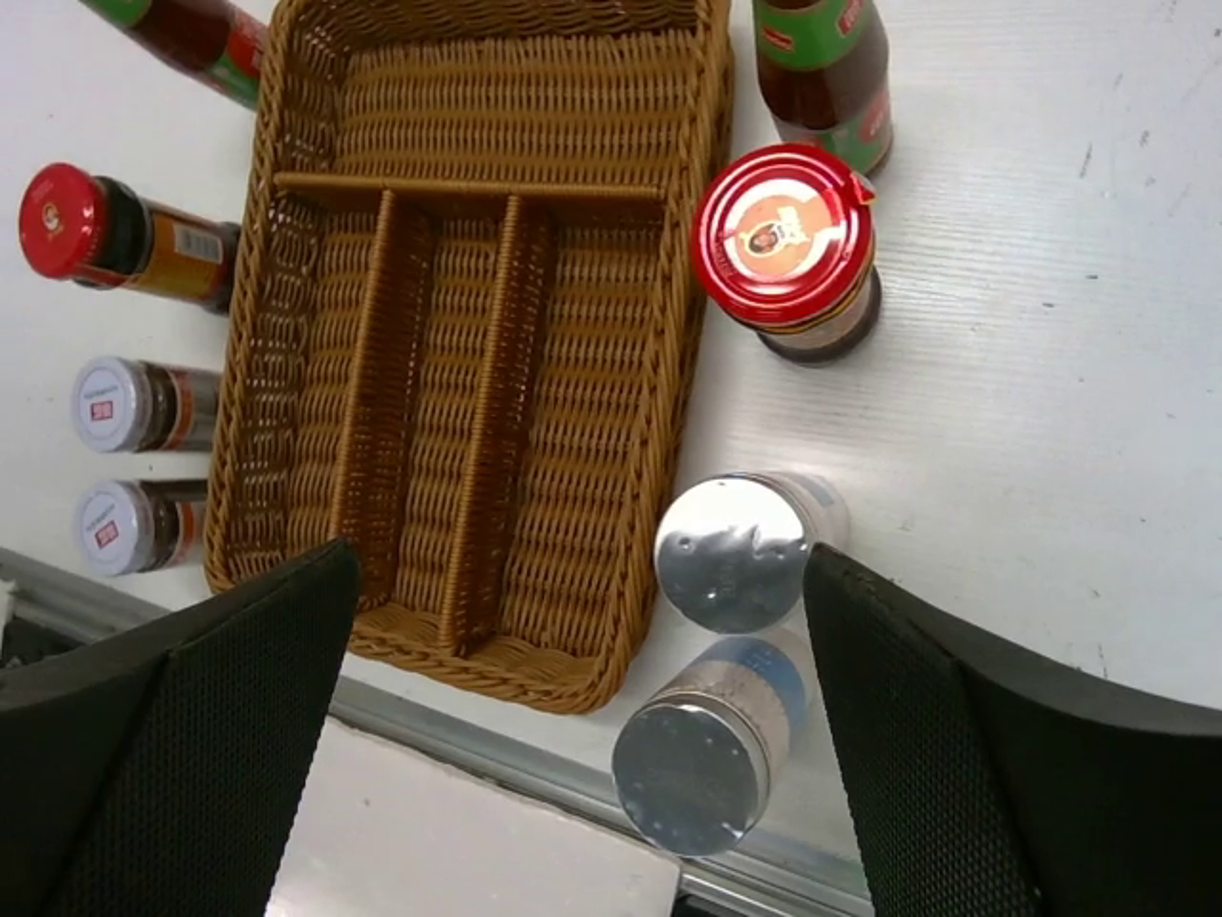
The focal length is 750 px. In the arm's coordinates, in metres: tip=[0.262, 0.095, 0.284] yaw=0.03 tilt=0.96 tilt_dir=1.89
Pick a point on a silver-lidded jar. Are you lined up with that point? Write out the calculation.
Silver-lidded jar: at (739, 533)
Where the gripper would land if it went straight down: (726, 524)
Error right in the picture: about 0.005 m
Error up in the picture: about -0.003 m
Picture right, in the arm's axes = (cos(yaw), sin(yaw)) = (cos(0.03), sin(0.03)) = (1.000, 0.030)
Picture up, in the arm's axes = (-sin(yaw), cos(yaw)) = (-0.030, 1.000)
Move = error right * picture right + error up * picture up = 0.005 * (1.000, 0.030) + (-0.003) * (-0.030, 1.000) = (0.005, -0.003) m
Goal = tip + move = (0.262, 0.095) + (0.005, -0.003) = (0.267, 0.092) m
Distance to move = sqrt(0.005^2 + (-0.003)^2) = 0.006 m
Lined up (within 0.02 m)? 0.006 < 0.02, so yes
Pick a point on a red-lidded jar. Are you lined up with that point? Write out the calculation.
Red-lidded jar: at (783, 234)
Where the gripper would land if it went straight down: (726, 524)
Error right in the picture: about 0.018 m
Error up in the picture: about 0.106 m
Picture right, in the arm's axes = (cos(yaw), sin(yaw)) = (cos(0.03), sin(0.03)) = (1.000, 0.030)
Picture up, in the arm's axes = (-sin(yaw), cos(yaw)) = (-0.030, 1.000)
Move = error right * picture right + error up * picture up = 0.018 * (1.000, 0.030) + 0.106 * (-0.030, 1.000) = (0.015, 0.107) m
Goal = tip + move = (0.262, 0.095) + (0.015, 0.107) = (0.277, 0.202) m
Distance to move = sqrt(0.015^2 + 0.107^2) = 0.108 m
Lined up (within 0.02 m)? 0.108 >= 0.02, so no
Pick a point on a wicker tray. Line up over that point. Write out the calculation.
Wicker tray: at (468, 310)
Where the gripper would land if it went straight down: (726, 524)
Error right in the picture: about -0.197 m
Error up in the picture: about 0.122 m
Picture right, in the arm's axes = (cos(yaw), sin(yaw)) = (cos(0.03), sin(0.03)) = (1.000, 0.030)
Picture up, in the arm's axes = (-sin(yaw), cos(yaw)) = (-0.030, 1.000)
Move = error right * picture right + error up * picture up = -0.197 * (1.000, 0.030) + 0.122 * (-0.030, 1.000) = (-0.201, 0.116) m
Goal = tip + move = (0.262, 0.095) + (-0.201, 0.116) = (0.061, 0.211) m
Distance to move = sqrt((-0.201)^2 + 0.116^2) = 0.232 m
Lined up to begin with (within 0.02 m)? 0.232 >= 0.02, so no
